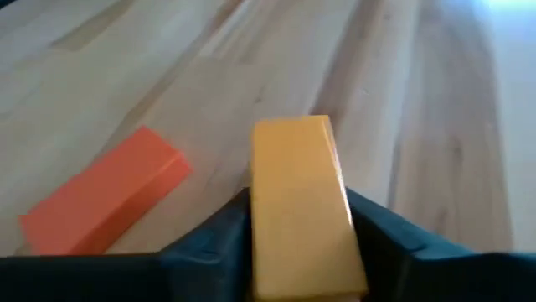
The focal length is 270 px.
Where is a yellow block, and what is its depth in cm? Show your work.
Location: (307, 264)
Opposite edges: (251, 210), (347, 204)
Apparent size = sqrt((347 - 251)**2 + (210 - 204)**2) = 96 px
True size ~ 2.9 cm
Depth = focal length * true size / apparent size = 270 * 2.9 / 96 = 8.2 cm
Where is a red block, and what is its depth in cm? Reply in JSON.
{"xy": [79, 221], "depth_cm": 10.4}
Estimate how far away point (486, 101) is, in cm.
13.6
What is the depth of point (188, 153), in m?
0.134
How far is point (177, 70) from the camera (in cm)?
17.4
